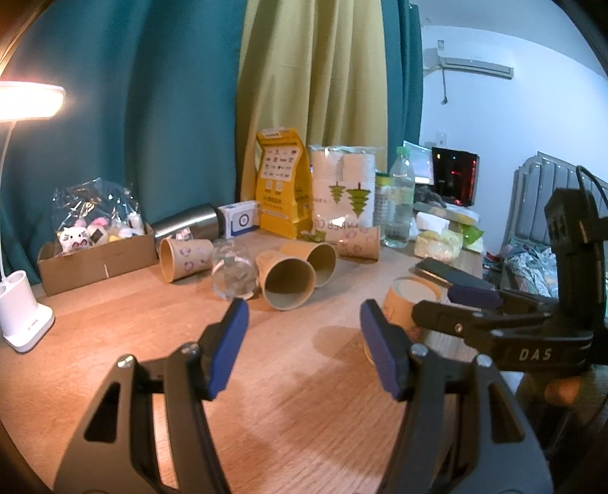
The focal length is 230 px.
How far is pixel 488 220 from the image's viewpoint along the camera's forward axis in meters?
1.655

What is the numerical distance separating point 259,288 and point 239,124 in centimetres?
44.3

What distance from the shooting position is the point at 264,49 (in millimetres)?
430

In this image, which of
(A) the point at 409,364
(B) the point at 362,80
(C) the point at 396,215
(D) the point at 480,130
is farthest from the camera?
(D) the point at 480,130

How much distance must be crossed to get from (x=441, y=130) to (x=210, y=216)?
2265mm

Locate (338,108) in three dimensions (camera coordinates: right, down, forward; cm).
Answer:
(12.9, -49.3, 71.2)

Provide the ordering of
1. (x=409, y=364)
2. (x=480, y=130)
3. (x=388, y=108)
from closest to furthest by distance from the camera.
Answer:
(x=409, y=364), (x=388, y=108), (x=480, y=130)

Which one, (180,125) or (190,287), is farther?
(180,125)

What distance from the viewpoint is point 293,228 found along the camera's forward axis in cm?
55.3

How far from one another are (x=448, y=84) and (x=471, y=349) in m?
2.524

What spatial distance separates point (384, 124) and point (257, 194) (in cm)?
72.6

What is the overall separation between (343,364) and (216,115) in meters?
0.549

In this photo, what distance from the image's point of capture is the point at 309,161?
525 millimetres

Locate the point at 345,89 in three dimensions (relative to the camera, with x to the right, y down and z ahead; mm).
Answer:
(158, -572, 693)

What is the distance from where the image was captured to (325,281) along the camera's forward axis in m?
0.370

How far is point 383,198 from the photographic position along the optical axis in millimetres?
513

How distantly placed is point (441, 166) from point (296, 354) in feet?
6.877

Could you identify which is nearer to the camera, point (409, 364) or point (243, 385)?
point (409, 364)

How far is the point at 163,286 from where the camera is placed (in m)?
0.328

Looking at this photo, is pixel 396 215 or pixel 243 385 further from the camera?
pixel 396 215

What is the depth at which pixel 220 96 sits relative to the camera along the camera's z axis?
17.63 inches

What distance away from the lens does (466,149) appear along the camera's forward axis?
163.0cm

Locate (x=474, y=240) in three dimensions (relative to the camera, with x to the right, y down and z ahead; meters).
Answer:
(0.468, -0.019, 0.507)
